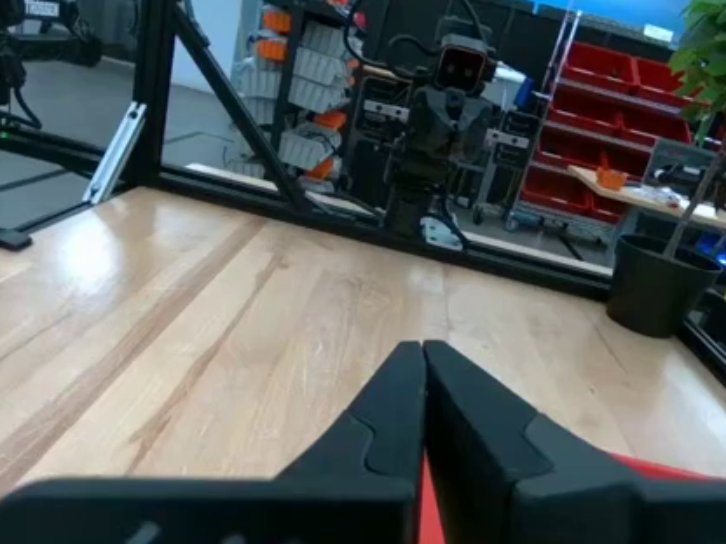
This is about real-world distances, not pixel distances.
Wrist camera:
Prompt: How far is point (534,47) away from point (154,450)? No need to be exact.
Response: Just about 4.0m.

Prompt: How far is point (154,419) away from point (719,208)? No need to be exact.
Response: Just about 2.7m.

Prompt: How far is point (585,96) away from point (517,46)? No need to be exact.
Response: Just about 0.6m.

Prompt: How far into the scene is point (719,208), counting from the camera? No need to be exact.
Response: Around 2.4m.

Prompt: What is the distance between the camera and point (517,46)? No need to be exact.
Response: 3.8m.

